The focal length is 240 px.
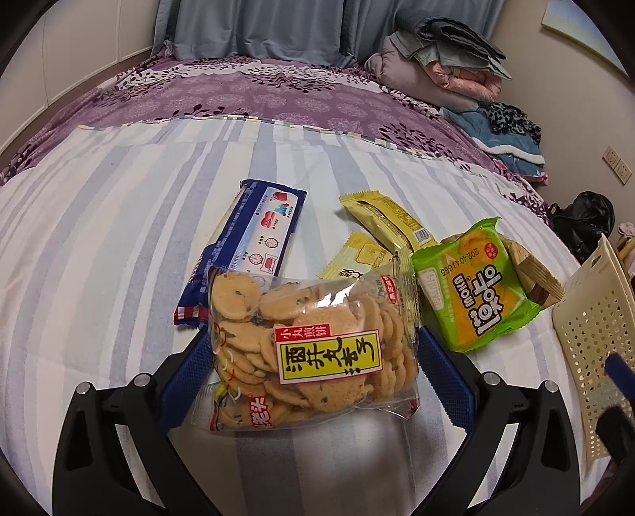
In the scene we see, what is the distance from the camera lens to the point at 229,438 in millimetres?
86

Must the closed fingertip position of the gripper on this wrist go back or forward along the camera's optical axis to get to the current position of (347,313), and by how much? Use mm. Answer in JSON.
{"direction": "back", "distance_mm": 43}

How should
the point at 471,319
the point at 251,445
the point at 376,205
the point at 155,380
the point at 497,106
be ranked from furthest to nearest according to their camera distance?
1. the point at 497,106
2. the point at 376,205
3. the point at 471,319
4. the point at 251,445
5. the point at 155,380

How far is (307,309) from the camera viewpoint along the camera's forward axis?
0.289 ft

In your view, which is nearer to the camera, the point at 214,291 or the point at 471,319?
the point at 214,291

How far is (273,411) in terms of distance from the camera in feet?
0.26

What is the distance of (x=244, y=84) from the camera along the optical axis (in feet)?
1.87

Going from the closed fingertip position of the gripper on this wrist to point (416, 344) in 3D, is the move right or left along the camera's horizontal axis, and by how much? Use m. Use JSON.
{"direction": "right", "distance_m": 0.045}

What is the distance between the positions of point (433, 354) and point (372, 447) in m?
0.06

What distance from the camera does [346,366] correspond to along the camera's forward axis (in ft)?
0.26

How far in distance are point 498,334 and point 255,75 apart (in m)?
0.93

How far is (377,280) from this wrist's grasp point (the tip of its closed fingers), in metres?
0.05

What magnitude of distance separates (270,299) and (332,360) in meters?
0.03

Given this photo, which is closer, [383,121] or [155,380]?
[155,380]

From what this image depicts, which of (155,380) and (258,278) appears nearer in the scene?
(155,380)

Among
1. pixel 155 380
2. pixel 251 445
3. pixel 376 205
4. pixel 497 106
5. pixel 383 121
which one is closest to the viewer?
pixel 155 380

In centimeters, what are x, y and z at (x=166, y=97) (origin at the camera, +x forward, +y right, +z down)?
(46.1, -40.2, -44.3)

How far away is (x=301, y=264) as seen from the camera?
0.510 feet

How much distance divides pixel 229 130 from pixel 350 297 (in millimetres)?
407

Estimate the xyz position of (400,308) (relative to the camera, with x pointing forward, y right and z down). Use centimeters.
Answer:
(9.6, 3.6, 2.0)

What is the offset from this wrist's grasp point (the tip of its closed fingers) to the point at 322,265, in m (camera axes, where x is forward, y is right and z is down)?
(0.027, 0.006, -0.031)

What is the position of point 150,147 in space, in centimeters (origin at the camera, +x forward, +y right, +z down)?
(22.5, -20.1, -13.8)

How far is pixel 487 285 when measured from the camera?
0.11 metres

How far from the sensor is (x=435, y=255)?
12.6cm

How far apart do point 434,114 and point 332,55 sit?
0.59 metres

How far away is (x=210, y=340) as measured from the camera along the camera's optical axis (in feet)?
0.31
